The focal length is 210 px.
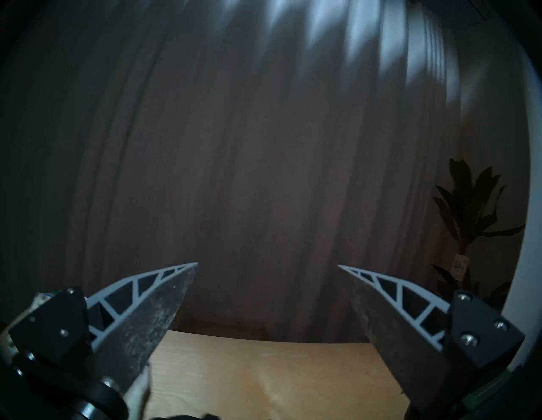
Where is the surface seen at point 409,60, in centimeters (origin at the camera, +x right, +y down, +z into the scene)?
(88.7, -92.8, 107.0)

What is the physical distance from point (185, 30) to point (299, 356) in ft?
4.239

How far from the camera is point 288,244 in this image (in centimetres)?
98.7

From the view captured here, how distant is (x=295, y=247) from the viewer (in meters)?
0.993

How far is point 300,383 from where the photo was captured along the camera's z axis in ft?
1.125

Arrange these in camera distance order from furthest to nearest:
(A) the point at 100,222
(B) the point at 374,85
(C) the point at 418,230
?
(C) the point at 418,230, (B) the point at 374,85, (A) the point at 100,222

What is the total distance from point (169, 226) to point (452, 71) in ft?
6.929

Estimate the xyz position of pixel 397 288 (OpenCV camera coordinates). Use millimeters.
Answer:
(50, 31, 74)

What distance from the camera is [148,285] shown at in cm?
7.9

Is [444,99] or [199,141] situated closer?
[199,141]

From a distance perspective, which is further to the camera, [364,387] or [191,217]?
[191,217]

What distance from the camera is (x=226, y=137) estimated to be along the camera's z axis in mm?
897

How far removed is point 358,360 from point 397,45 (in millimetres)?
1601

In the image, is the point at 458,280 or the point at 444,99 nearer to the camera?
the point at 458,280

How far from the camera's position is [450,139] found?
1.157 metres

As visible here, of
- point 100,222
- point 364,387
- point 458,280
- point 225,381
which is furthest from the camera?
point 458,280

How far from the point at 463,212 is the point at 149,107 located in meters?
1.495

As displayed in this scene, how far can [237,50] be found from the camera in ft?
2.866

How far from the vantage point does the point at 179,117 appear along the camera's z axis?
84.3 cm

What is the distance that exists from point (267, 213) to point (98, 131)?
810 mm

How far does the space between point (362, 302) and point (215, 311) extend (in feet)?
3.299

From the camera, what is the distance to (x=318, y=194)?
987mm

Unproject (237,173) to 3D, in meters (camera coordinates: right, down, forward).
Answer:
(-0.138, -0.158, 0.922)
